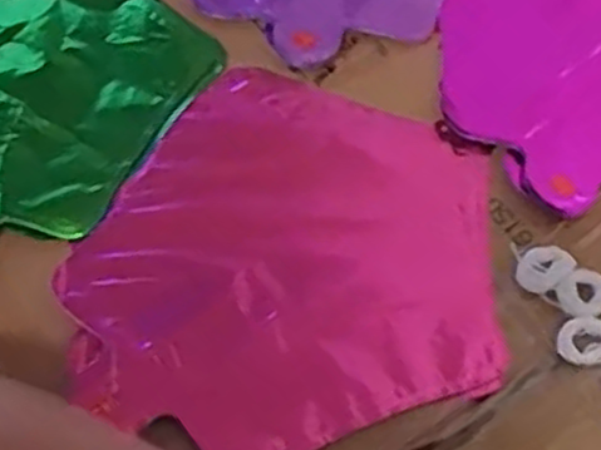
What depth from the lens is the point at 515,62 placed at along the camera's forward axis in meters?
0.607

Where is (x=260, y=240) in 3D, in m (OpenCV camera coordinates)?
(-0.023, 0.009, 0.533)

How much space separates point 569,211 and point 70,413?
316mm

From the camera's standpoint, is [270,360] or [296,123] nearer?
[270,360]

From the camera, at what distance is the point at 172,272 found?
52.3 cm

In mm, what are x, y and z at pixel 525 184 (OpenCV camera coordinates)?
(134, -24, 566)

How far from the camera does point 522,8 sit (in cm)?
63.4

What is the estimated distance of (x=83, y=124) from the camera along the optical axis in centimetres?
57.4

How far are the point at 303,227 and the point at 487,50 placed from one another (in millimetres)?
182

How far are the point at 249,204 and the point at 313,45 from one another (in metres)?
0.126

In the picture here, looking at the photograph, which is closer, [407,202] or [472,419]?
[472,419]

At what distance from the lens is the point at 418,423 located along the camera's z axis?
49.1 centimetres

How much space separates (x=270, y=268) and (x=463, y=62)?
195 mm

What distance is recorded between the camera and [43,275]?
51.4 cm

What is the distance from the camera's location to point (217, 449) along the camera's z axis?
1.565ft

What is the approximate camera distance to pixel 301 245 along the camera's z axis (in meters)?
0.531

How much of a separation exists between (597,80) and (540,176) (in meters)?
0.086

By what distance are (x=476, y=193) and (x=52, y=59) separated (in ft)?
0.933

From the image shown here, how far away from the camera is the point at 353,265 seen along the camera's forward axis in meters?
0.523

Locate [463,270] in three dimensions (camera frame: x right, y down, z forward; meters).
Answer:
(0.091, 0.025, 0.528)

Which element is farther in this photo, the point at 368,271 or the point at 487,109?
the point at 487,109
